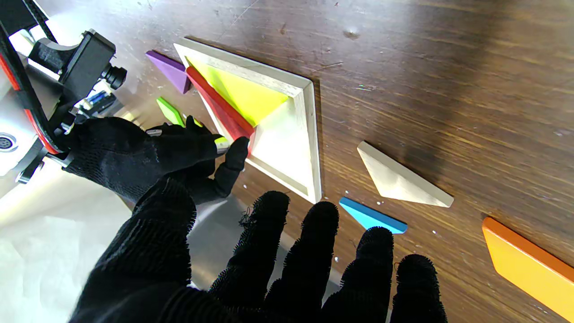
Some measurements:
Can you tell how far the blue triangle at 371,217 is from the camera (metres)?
0.236 metres, roughly.
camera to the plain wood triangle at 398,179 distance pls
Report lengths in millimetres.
That's 172 millimetres.
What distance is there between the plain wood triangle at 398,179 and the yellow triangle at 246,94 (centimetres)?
Somewhere around 14.8 centimetres.
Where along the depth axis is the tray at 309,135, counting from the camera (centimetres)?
The depth is 20.5 centimetres.
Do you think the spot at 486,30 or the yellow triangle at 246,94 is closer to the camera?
Should be the spot at 486,30.
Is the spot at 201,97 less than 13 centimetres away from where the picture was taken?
No
